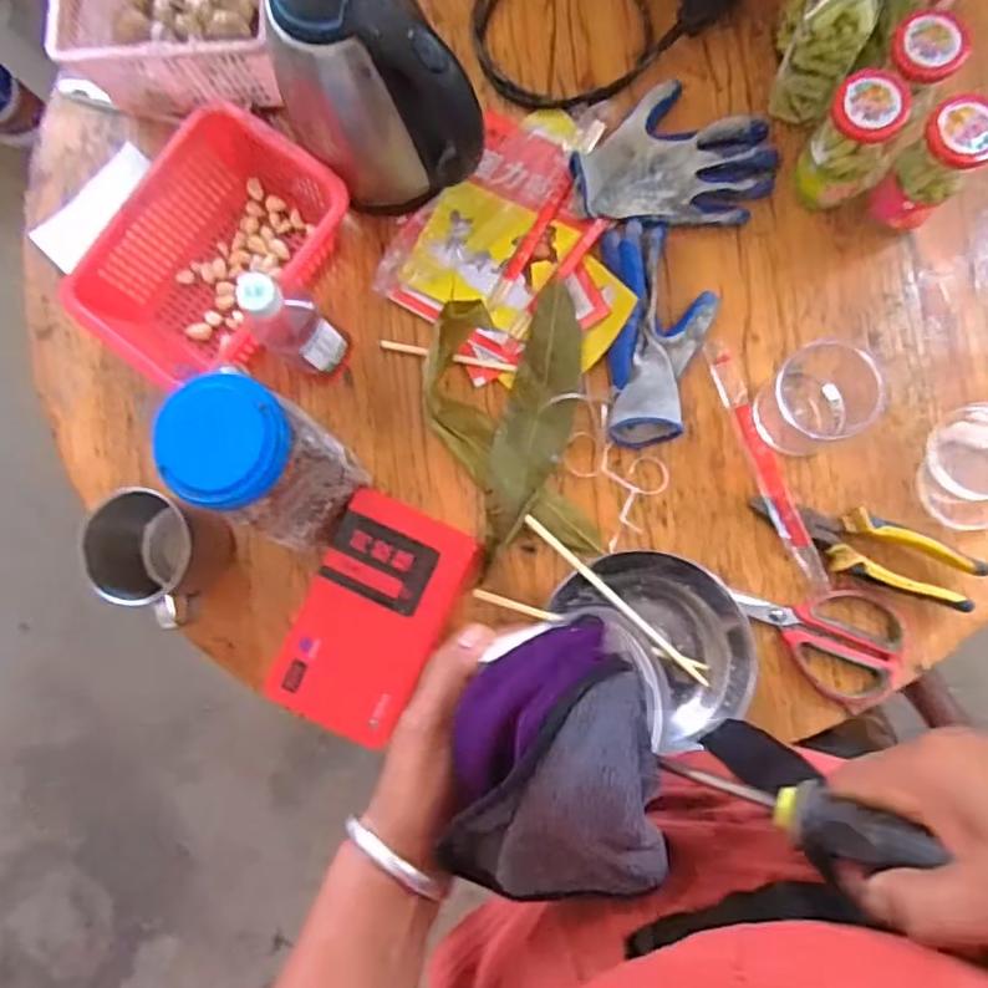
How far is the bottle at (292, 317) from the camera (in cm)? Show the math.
Edge pixels: (235, 286), (346, 355)
True span: about 12.0 cm
Span in the image = sqrt((346 - 235)^2 + (355 - 286)^2) = 131 px
Focal length: about 710 px
Depth = focal length * true span / span in the image = 710 * 12.0 / 131 = 65.0 cm
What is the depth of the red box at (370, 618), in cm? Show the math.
Edge pixels: (424, 513), (318, 724)
True span: about 21.8 cm
Span in the image = sqrt((424 - 318)^2 + (724 - 513)^2) = 236 px
Depth = focal length * true span / span in the image = 710 * 21.8 / 236 = 65.6 cm
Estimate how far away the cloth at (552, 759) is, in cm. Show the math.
Edge pixels: (552, 626), (552, 900)
True span: about 12.2 cm
Span in the image = 900 - 626 = 274 px
Depth = focal length * true span / span in the image = 710 * 12.2 / 274 = 31.6 cm
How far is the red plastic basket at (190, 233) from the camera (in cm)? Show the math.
Edge pixels: (293, 142), (126, 362)
True span: about 27.7 cm
Span in the image = sqrt((293 - 126)^2 + (362 - 142)^2) = 276 px
Depth = focal length * true span / span in the image = 710 * 27.7 / 276 = 71.3 cm
